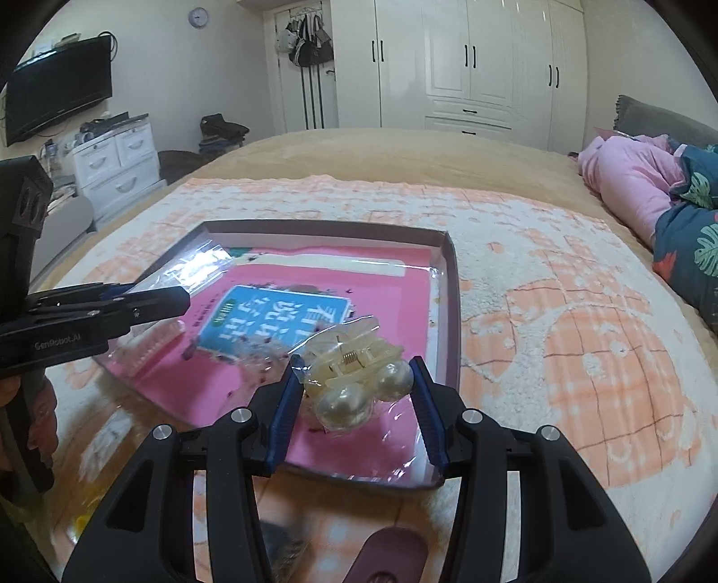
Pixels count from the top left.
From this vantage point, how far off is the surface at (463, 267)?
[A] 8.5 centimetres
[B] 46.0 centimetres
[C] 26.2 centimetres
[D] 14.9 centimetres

C

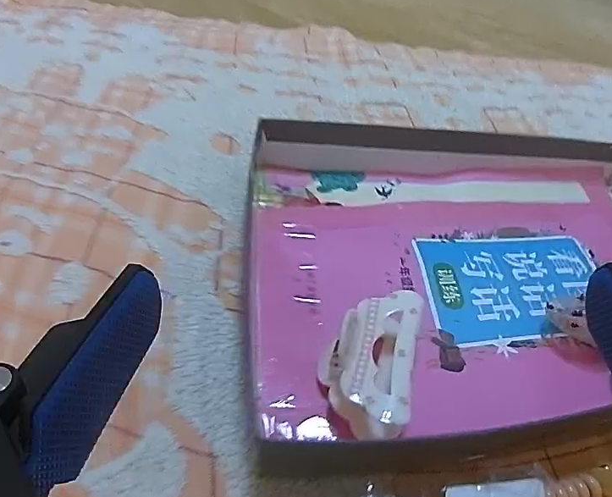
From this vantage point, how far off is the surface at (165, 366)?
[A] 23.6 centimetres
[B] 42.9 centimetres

A

